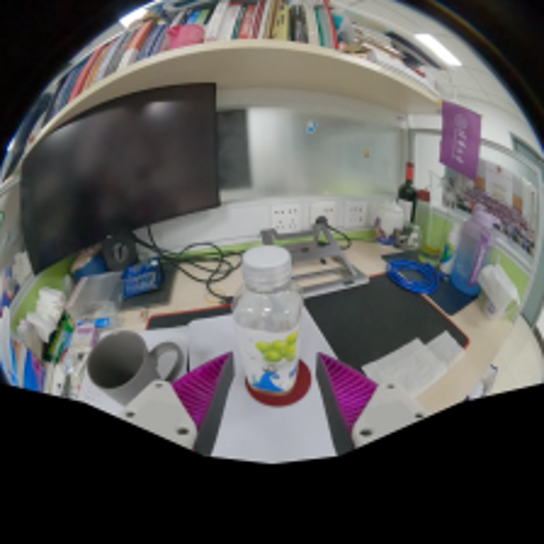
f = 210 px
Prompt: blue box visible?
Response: yes

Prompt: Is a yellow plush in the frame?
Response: no

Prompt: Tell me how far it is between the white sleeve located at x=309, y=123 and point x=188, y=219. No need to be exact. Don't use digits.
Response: not in the image

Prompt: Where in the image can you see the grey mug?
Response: x=117, y=367

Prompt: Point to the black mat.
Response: x=370, y=316

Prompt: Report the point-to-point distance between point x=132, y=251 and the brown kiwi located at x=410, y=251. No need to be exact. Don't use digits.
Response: brown kiwi not found

